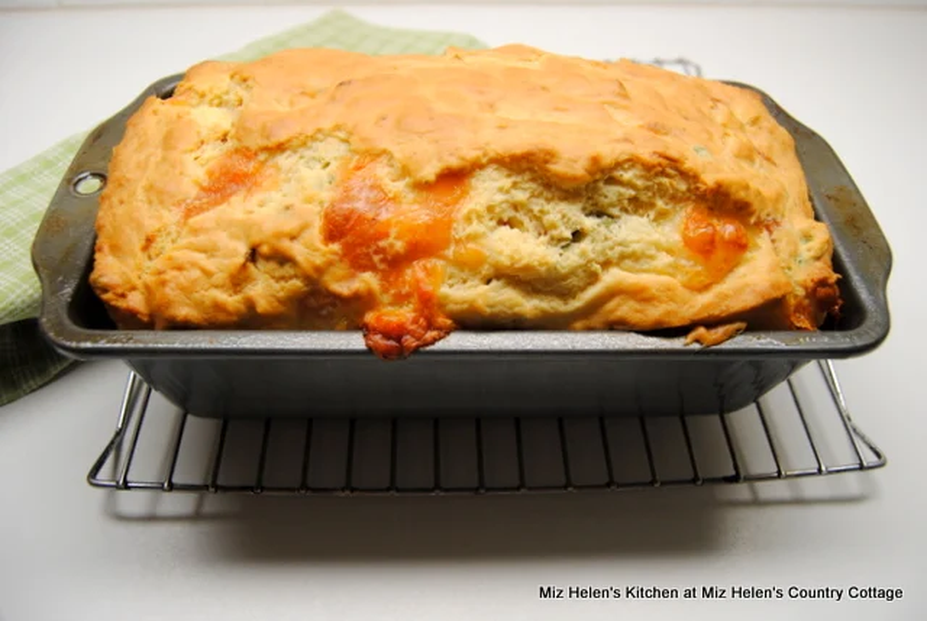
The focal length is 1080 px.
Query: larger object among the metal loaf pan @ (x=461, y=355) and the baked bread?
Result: That's the metal loaf pan.
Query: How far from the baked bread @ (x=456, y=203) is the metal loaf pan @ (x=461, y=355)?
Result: My estimate is 4.9 cm.
